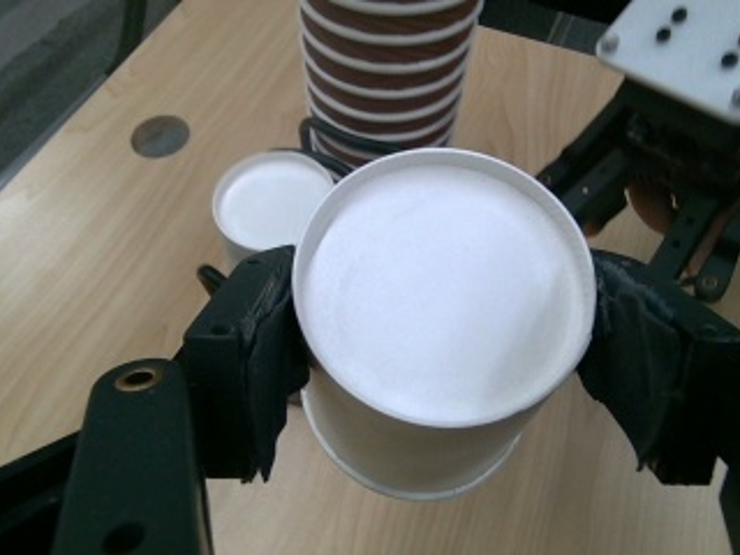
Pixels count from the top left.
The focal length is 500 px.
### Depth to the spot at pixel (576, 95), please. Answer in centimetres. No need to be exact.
I'd estimate 46 cm.

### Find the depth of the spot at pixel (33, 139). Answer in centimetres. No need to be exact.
Around 131 cm.

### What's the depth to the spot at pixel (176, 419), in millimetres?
Close to 63 mm.

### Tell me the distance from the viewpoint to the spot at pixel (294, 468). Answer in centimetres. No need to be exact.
It's 30 cm away.

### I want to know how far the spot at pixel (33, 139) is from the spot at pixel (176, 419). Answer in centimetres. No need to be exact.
~155 cm

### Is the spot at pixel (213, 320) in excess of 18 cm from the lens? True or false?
false

